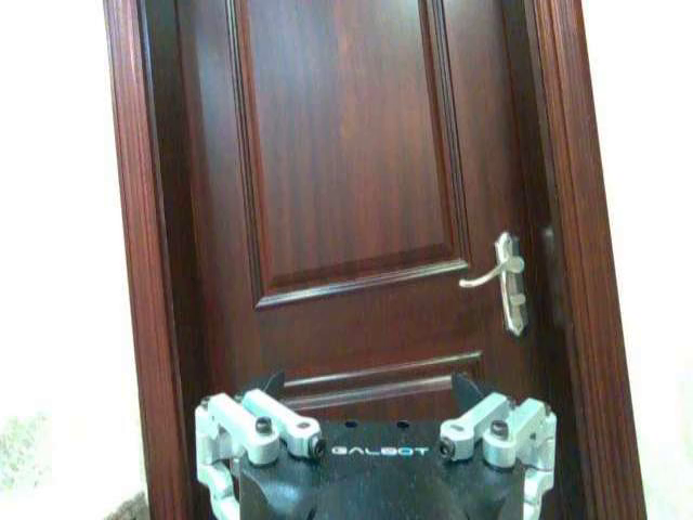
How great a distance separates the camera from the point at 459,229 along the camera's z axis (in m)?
0.698

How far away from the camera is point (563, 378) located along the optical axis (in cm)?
60.7

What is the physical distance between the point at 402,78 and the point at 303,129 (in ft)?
0.722

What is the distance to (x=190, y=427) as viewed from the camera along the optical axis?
0.665 m

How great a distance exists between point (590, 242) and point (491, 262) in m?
0.172

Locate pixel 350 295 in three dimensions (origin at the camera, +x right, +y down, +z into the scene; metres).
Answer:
(-0.005, 0.049, 0.724)

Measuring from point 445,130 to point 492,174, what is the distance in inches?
4.48

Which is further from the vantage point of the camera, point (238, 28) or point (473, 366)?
point (238, 28)

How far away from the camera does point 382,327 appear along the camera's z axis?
715 millimetres

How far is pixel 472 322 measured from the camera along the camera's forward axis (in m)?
0.692

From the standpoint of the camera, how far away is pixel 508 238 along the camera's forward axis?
678 mm

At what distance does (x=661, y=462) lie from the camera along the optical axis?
0.554m

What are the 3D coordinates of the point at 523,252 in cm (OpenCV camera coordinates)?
(33.2, -1.5, 67.7)

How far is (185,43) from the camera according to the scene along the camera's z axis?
0.785 m

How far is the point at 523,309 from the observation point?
667 millimetres

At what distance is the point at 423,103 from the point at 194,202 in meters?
0.516

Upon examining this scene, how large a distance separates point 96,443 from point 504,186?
87.1cm

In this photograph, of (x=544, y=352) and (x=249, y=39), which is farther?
(x=249, y=39)

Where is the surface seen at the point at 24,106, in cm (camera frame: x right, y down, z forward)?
(-68.5, -24.4, 72.3)

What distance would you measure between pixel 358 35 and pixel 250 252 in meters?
0.415

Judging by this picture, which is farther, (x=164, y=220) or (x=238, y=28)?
(x=238, y=28)
